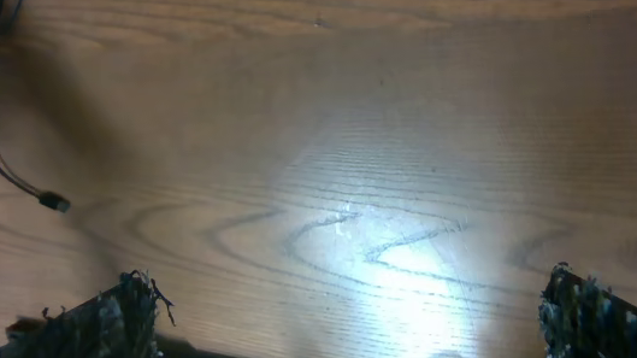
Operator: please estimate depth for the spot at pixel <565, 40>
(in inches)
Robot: 12.0 in.
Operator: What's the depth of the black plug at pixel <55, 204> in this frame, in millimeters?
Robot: 525 mm.
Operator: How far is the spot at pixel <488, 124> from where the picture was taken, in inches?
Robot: 13.4 in.
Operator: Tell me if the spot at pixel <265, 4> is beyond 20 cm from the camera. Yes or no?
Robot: Yes.
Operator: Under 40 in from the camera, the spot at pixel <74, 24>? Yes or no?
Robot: Yes.
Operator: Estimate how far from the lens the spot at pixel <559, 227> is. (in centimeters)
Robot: 34.3 cm.
